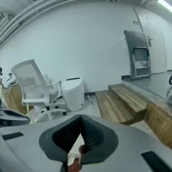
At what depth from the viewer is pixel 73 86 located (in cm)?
95.3

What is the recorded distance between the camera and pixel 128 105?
725 millimetres

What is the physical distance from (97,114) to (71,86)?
581mm

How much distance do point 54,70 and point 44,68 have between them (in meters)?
0.293

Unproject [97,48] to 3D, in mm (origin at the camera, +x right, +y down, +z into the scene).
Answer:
(260, -840, 1315)

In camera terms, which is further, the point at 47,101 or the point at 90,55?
the point at 90,55

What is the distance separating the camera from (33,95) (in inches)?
25.94

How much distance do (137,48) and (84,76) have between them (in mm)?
1360

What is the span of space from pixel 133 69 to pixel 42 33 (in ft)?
7.846

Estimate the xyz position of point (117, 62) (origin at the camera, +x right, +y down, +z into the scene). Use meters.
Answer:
(0.748, -0.532, 1.395)

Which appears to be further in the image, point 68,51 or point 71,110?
point 68,51

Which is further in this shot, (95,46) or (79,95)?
(95,46)

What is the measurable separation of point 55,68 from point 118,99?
1.510m

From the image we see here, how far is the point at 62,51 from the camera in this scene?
1333 millimetres

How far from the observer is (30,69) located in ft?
1.664

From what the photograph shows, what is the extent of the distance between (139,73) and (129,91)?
0.593m

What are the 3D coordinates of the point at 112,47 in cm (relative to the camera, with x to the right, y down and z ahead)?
(61.3, -88.3, 130.0)

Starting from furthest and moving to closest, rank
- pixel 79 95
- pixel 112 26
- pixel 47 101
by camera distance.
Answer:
pixel 112 26 → pixel 79 95 → pixel 47 101

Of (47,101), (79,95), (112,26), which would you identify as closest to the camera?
(47,101)

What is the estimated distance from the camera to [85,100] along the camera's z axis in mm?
1443

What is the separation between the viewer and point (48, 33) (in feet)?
3.897

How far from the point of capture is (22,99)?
0.641 meters

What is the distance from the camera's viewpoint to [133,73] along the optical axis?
1.228 metres
